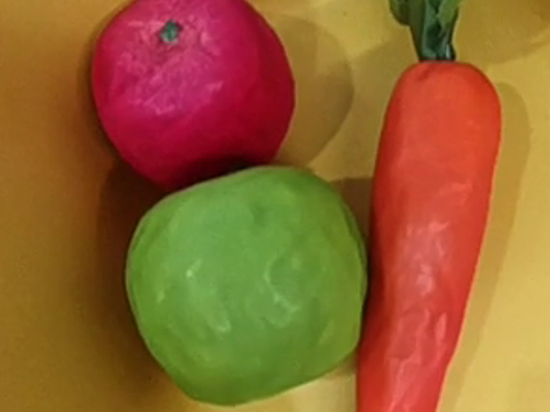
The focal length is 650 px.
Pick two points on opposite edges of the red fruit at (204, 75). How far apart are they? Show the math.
Physical size: about 6.8 cm
Endpoints: (94, 107), (284, 52)
Apparent size = sqrt((284 - 94)^2 + (107 - 52)^2) = 198 px
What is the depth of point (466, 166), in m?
0.204
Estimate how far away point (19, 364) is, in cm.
15.6
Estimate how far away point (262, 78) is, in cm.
20.9
